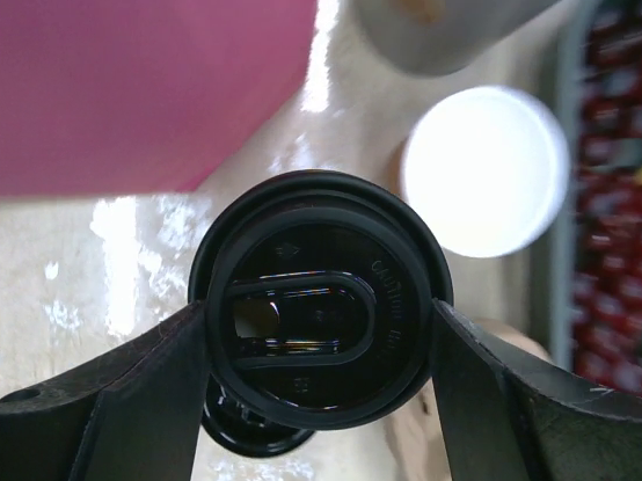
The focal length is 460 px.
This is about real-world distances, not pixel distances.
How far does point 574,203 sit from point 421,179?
140 mm

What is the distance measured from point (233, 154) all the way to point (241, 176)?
16 mm

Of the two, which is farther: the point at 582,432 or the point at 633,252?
the point at 633,252

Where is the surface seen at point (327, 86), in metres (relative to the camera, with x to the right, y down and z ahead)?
(0.004, -0.105, 0.315)

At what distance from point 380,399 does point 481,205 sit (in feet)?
0.462

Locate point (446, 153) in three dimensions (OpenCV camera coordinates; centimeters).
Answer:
(6.5, -4.5, 23.6)

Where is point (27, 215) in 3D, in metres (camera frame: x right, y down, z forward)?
(-0.192, -0.017, 0.298)

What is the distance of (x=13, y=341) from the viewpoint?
303mm

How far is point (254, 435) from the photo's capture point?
0.291 meters

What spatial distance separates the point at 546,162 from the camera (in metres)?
0.244

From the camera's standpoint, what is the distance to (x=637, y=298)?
0.300 m

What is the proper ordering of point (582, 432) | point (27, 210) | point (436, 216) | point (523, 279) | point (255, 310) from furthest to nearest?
point (523, 279) → point (27, 210) → point (436, 216) → point (255, 310) → point (582, 432)

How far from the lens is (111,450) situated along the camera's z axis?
0.249ft

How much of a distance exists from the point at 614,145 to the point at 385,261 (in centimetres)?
24.4

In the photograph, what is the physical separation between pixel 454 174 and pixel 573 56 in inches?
4.44

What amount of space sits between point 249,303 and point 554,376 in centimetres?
8.5

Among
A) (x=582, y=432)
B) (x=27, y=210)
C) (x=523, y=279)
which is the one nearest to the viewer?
(x=582, y=432)

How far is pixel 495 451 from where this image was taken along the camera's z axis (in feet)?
0.292

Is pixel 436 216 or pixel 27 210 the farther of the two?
pixel 27 210

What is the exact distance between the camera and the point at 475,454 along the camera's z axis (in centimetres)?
10.0

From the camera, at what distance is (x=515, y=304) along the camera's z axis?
34.5 cm

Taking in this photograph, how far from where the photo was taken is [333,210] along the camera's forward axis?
5.27 inches
